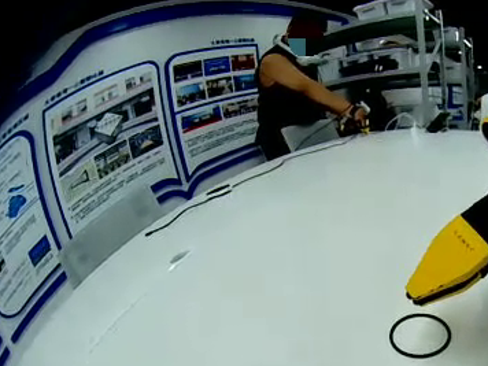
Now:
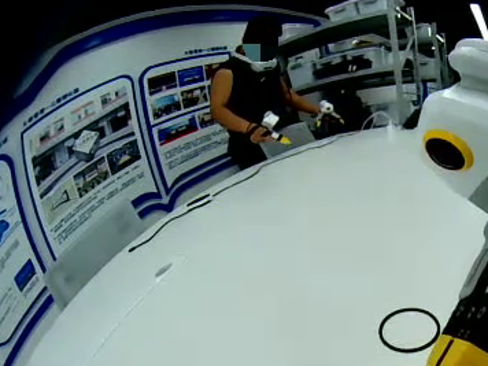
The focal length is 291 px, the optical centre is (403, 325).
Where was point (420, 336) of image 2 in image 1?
[430, 342]
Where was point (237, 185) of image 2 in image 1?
[258, 178]
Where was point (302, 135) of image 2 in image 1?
[326, 131]
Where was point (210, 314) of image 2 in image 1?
[223, 305]
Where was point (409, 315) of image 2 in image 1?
[420, 321]
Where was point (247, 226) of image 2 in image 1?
[265, 220]
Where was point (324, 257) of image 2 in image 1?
[340, 256]
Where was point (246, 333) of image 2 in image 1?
[257, 327]
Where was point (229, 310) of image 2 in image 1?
[242, 302]
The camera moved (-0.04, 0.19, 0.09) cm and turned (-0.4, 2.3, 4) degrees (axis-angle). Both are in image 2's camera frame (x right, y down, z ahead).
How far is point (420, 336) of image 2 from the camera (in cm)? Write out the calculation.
Same point in image 1: (430, 342)
Lens distortion: small
With the camera's turn undone = (430, 342) rotated by (0.4, -2.3, -4) degrees = (419, 338)
Shift in y = 338 - 336 = 2 px, too small to triangulate
Estimated depth ~ 20.4 cm
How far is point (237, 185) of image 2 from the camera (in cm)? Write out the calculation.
Same point in image 1: (258, 178)
Lens distortion: too large to triangulate
Estimated depth ~ 74.3 cm
